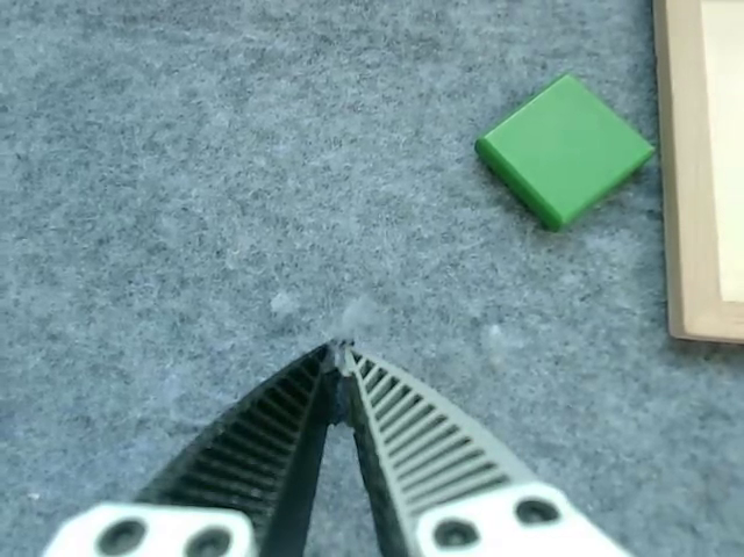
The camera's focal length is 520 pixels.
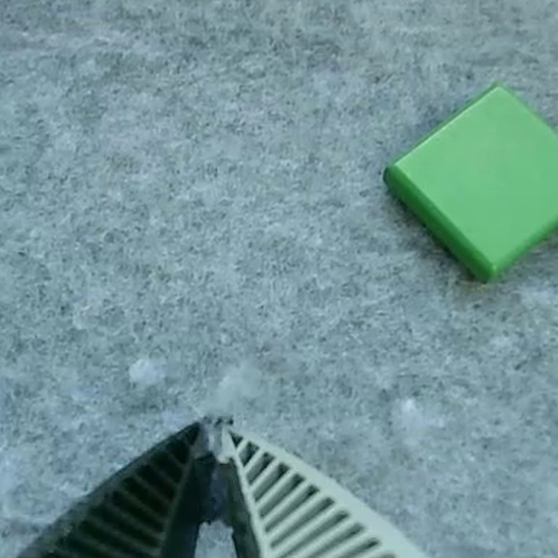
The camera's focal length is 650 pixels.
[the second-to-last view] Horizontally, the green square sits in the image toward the right.
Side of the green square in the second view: right.
